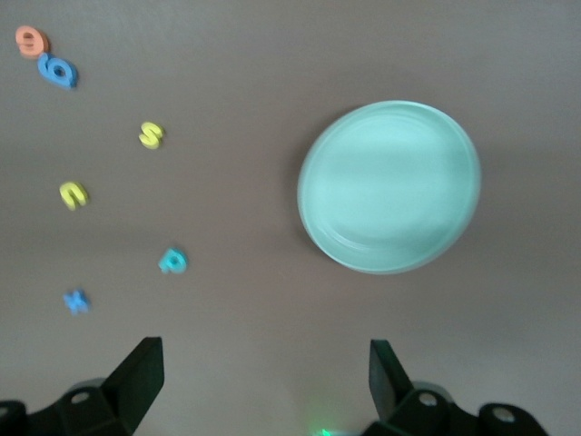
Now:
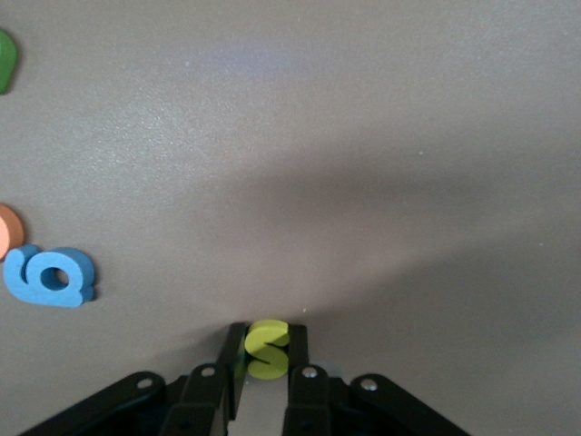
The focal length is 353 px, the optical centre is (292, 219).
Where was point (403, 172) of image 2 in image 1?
[212, 76]
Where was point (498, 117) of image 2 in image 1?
[254, 66]
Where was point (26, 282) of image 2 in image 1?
[47, 70]
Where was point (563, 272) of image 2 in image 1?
[267, 138]
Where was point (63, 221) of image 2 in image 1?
[66, 49]
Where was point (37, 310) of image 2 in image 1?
[48, 85]
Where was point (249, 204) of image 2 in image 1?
[147, 69]
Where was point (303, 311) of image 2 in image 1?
[161, 121]
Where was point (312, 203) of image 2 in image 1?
[173, 77]
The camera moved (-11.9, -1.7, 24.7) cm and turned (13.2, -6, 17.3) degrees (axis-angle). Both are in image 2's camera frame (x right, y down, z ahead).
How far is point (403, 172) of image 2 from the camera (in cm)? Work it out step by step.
In image 1: (212, 76)
Lens distortion: small
Without the rotation = (212, 76) rotated by (-13.2, 6, -17.3) degrees = (229, 187)
Disparity in x = 229 - 403 = -174 px
Pixels from centre = 229 - 292 = -63 px
Depth = (focal length · move right - pixels from centre · move ahead) / disparity = (353 · (-11.9) - (-63) · 24.7) / (-174) = (-4200.7 - (-1556.1)) / (-174) = -2644.6 / (-174) = 15.2 cm
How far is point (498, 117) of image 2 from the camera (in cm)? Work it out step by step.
In image 1: (254, 66)
Lens distortion: small
Without the rotation = (254, 66) rotated by (-13.2, 6, -17.3) degrees = (263, 166)
Disparity in x = 263 - 498 = -235 px
Pixels from centre = 263 - 292 = -29 px
Depth = (focal length · move right - pixels from centre · move ahead) / disparity = (353 · (-11.9) - (-29) · 24.7) / (-235) = (-4200.7 - (-716.3)) / (-235) = -3484.4 / (-235) = 14.8 cm
